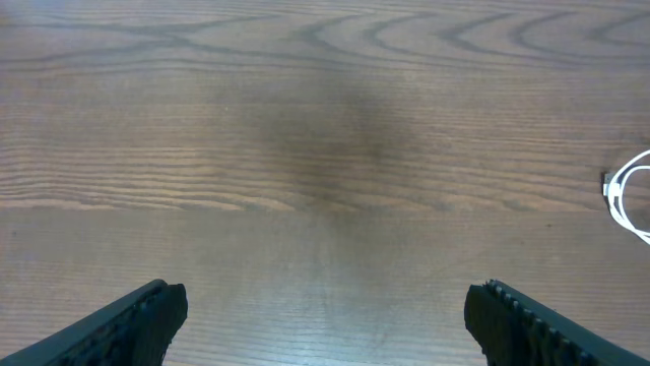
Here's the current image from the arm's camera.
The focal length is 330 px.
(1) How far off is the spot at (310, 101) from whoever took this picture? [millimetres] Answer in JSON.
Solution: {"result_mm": 431}
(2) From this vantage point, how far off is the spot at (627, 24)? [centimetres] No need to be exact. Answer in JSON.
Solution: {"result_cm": 45}
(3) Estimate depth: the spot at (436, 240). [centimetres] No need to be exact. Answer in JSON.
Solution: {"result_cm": 37}
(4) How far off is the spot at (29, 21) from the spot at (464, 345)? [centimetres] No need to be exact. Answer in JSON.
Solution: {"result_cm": 73}
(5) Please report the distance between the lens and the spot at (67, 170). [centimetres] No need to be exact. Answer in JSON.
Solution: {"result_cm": 41}
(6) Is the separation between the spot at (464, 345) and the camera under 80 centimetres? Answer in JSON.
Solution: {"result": true}
